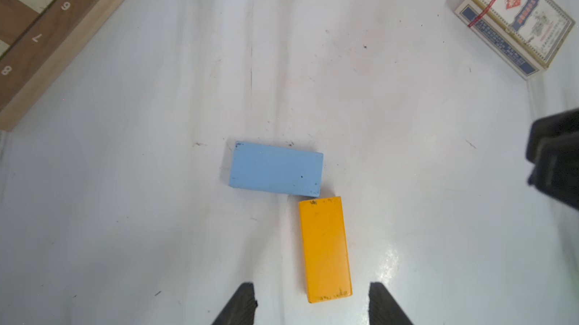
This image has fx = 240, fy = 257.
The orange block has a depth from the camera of 0.16 m.
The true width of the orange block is 0.03 m.
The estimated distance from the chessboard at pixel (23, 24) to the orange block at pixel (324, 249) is 0.23 m.
